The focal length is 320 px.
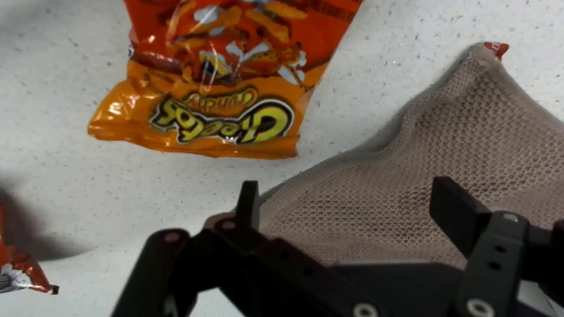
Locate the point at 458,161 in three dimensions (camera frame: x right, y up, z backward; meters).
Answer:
(0.137, -0.006, -0.254)

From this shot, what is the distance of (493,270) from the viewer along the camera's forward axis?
0.081 metres

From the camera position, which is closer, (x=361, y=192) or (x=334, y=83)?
(x=334, y=83)

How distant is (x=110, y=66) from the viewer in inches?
7.10

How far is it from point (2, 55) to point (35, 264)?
174 mm

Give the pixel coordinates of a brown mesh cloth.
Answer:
(397, 189)

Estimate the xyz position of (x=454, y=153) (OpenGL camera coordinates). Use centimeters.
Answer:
(13.1, 0.1, -24.9)

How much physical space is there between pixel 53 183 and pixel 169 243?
0.189 metres

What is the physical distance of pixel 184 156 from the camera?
0.763 ft

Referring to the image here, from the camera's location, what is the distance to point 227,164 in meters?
0.243

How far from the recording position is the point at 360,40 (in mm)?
187

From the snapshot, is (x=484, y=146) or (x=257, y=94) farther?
(x=484, y=146)

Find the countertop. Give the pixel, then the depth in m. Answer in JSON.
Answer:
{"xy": [110, 194], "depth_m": 0.250}

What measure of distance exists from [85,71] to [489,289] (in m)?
0.206

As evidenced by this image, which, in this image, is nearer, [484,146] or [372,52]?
[372,52]

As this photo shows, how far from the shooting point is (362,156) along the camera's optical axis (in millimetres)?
245

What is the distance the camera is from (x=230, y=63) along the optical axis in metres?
0.144

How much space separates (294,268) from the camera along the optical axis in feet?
0.274

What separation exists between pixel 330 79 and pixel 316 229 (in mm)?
133
